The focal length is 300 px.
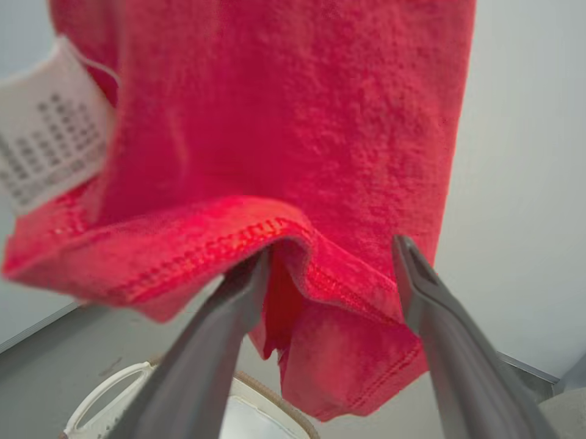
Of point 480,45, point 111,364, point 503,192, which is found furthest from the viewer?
point 111,364

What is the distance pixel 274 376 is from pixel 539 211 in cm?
58.0

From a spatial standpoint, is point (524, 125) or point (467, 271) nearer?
point (524, 125)

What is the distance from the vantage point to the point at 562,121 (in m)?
0.405

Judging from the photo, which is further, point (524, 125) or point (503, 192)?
point (503, 192)

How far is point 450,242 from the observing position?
566 millimetres

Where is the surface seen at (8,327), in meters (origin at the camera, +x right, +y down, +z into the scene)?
(-0.470, 0.178, 0.516)

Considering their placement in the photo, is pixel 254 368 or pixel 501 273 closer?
pixel 501 273

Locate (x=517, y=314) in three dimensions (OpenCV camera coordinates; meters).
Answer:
(0.449, 0.192, 0.553)

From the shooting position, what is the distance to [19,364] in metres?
0.576

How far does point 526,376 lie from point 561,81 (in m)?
0.617

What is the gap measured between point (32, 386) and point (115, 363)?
0.430ft

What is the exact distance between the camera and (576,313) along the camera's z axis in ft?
1.623

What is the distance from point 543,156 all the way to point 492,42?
0.196 m

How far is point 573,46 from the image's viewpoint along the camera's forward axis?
0.364 metres

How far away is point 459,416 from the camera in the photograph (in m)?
0.055

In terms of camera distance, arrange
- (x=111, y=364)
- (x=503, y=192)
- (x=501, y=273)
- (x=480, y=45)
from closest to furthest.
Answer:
(x=480, y=45) < (x=503, y=192) < (x=501, y=273) < (x=111, y=364)

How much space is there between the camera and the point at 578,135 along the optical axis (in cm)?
40.1

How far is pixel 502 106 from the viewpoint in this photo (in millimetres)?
438

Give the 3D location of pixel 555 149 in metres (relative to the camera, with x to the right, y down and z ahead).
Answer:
(0.411, -0.110, 0.423)

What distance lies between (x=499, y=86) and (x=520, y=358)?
556 mm

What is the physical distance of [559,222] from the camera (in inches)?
18.00

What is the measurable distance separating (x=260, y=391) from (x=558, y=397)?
397mm
